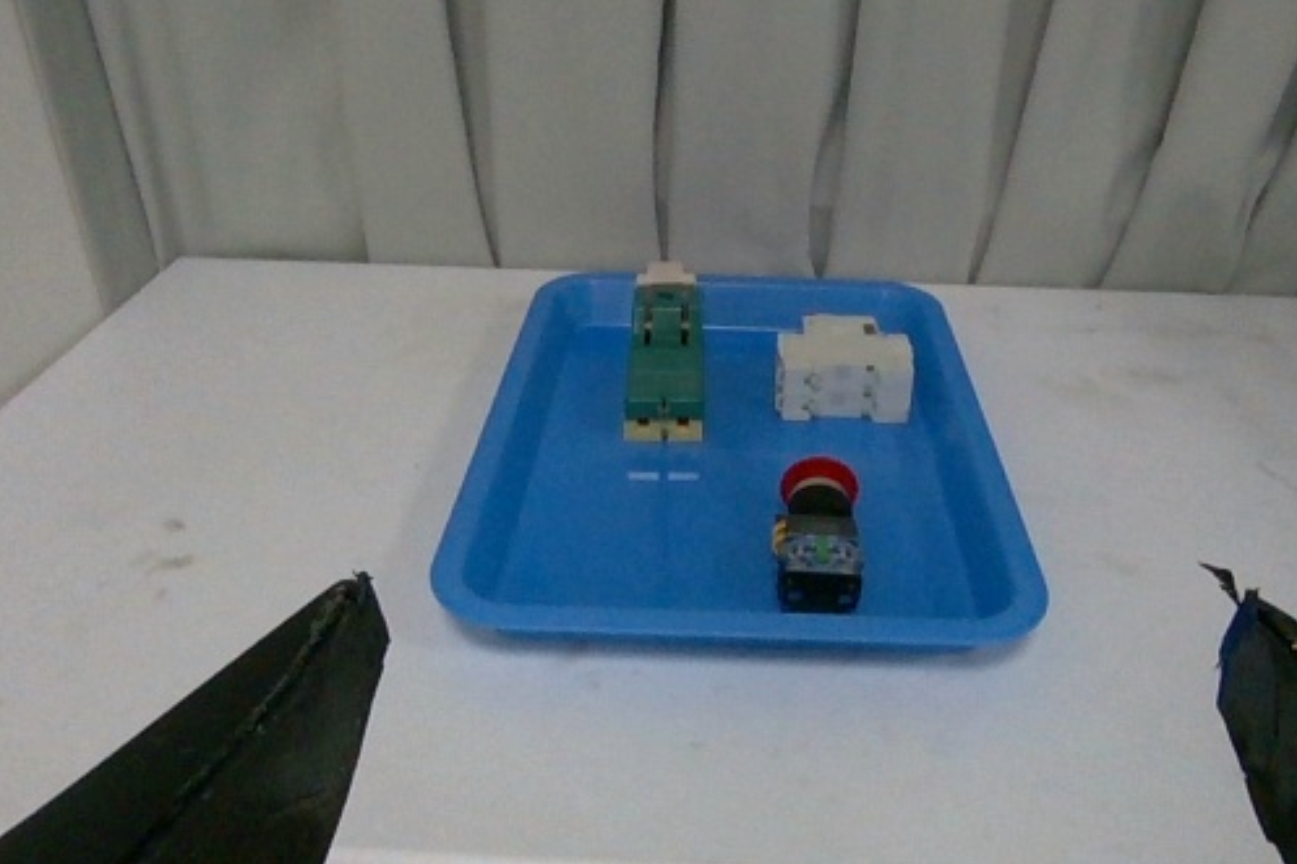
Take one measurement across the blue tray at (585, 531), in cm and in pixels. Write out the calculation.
Physical size ≈ 25.7 cm
Edges: (477, 453), (1001, 469)
Size in the image = sqrt((1001 - 477)^2 + (469 - 453)^2) = 524 px
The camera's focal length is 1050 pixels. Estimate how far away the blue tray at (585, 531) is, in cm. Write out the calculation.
Distance from the camera = focal length * physical size / size in the image = 1050 * 25.7 / 524 = 51.5 cm
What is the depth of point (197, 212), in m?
0.730
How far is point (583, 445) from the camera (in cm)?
57.6
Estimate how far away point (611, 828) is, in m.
0.372
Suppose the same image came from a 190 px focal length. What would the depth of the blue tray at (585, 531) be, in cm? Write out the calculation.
Distance from the camera = focal length * physical size / size in the image = 190 * 25.7 / 524 = 9.3 cm
